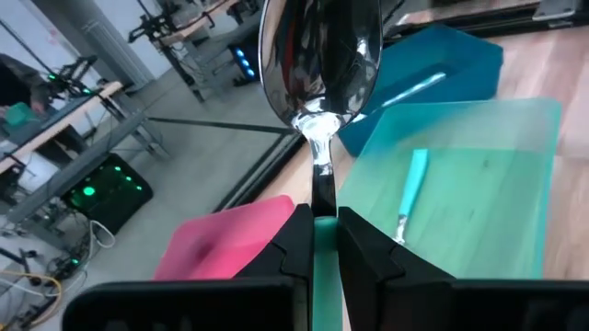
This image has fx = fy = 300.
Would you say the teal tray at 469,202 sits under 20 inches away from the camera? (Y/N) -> Y
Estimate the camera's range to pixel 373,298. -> 2.7 inches
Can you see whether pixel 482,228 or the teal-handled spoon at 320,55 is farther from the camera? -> pixel 482,228
